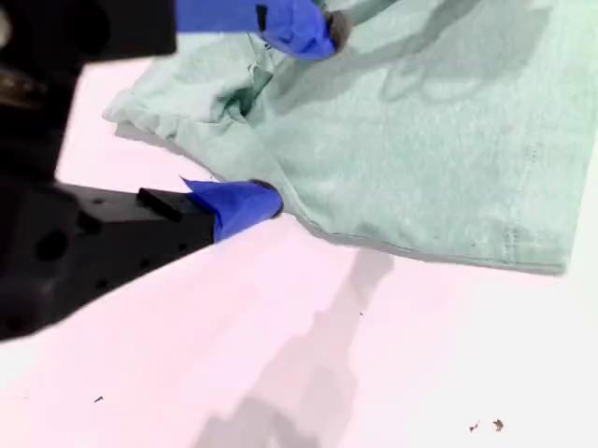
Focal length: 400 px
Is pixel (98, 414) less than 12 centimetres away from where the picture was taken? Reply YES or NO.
NO
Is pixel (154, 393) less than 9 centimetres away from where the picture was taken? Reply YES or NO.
NO
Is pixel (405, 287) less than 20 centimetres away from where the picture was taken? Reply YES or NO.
YES
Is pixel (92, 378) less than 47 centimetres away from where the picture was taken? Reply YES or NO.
YES
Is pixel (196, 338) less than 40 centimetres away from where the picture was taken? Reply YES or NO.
YES
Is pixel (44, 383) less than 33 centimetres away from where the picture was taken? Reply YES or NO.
YES
